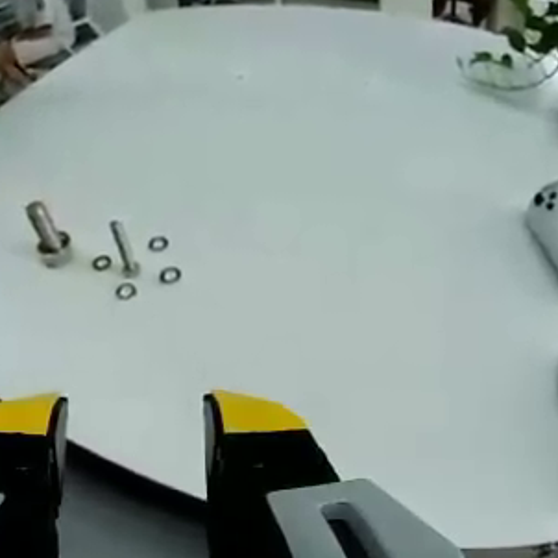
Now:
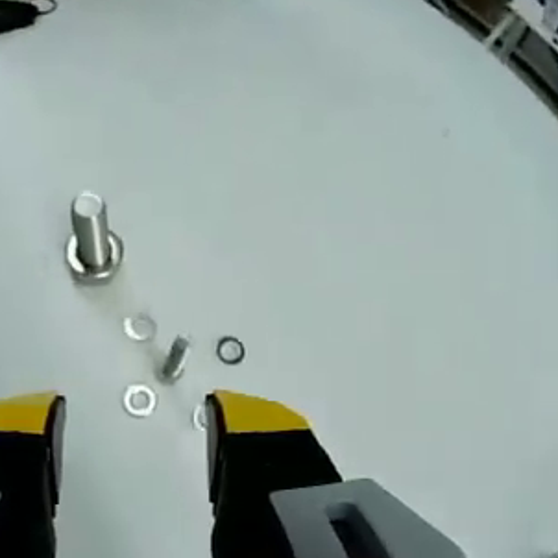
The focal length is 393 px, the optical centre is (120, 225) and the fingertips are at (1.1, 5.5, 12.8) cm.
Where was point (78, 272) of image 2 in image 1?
[46, 258]
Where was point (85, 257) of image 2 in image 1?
[47, 245]
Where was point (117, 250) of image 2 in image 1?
[63, 236]
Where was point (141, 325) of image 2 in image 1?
[100, 261]
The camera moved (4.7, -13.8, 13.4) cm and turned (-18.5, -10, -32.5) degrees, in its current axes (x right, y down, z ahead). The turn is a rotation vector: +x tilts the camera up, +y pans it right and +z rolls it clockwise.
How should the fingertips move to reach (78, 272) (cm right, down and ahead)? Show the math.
In image 1: (46, 258)
Lens distortion: small
Corrected for the turn = (46, 258) rotated by (18.5, 10, 32.5) degrees = (141, 109)
Shift in y = 109 − 272 = -163 px
Pixels from centre = 109 − 225 = -116 px
Depth = (focal length × move down − pixels from centre × move ahead) / shift = (393 × (-13.8) − (-116) × 13.4) / (-163) = (-5423.4 − (-1554.4)) / (-163) = -3869 / (-163) = 23.7 cm
Right of the camera = (x − centre x) × depth / focal length = (78 − 120) × 23.7 / 393 = -2.5 cm
Down from the camera = (y − centre y) × depth / focal length = (272 − 225) × 23.7 / 393 = 2.8 cm
Offset = (right, down, depth) − fingertips = (-2.5, 2.8, 23.7) − (1.1, 5.5, 12.8) = (-3.6, -2.7, 10.9) cm
If I closed now, would that point be between the fingertips? no
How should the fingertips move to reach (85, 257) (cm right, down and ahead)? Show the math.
In image 1: (47, 245)
Lens distortion: small
Corrected for the turn = (47, 245) rotated by (18.5, 10, 32.5) degrees = (149, 98)
Shift in y = 98 − 257 = -159 px
Pixels from centre = 98 − 225 = -127 px
Depth = (focal length × move down − pixels from centre × move ahead) / shift = (393 × (-13.8) − (-127) × 13.4) / (-159) = (-5423.4 − (-1701.8)) / (-159) = -3721.6 / (-159) = 23.4 cm
Right of the camera = (x − centre x) × depth / focal length = (85 − 120) × 23.4 / 393 = -2.1 cm
Down from the camera = (y − centre y) × depth / focal length = (257 − 225) × 23.4 / 393 = 1.9 cm
Offset = (right, down, depth) − fingertips = (-2.1, 1.9, 23.4) − (1.1, 5.5, 12.8) = (-3.2, -3.6, 10.6) cm
If I closed now, would that point be between the fingertips? no
